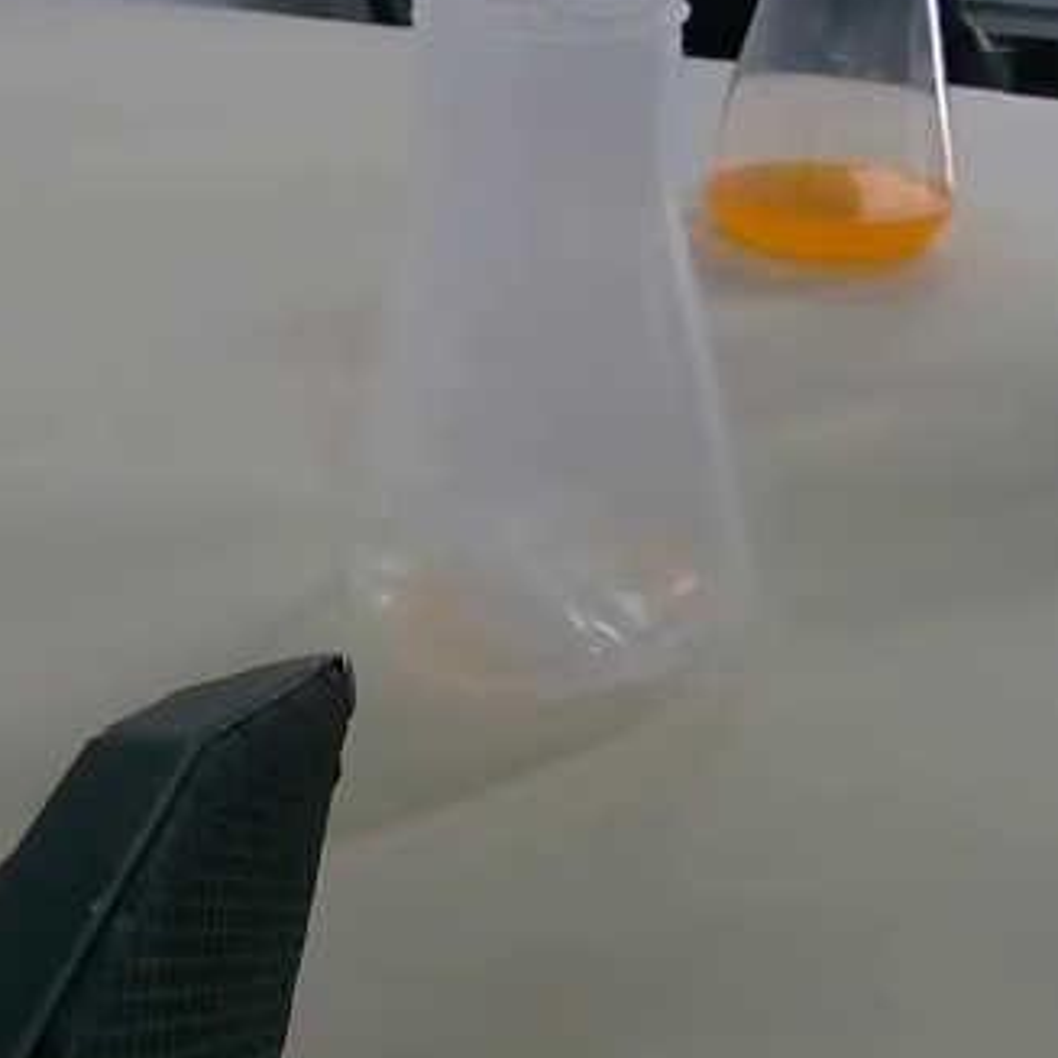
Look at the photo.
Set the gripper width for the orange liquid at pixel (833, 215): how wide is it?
33 mm

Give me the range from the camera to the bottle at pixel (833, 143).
423 mm

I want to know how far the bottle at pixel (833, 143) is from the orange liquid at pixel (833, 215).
24 mm

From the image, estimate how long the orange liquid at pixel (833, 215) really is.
85 mm

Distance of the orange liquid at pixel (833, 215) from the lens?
437 mm

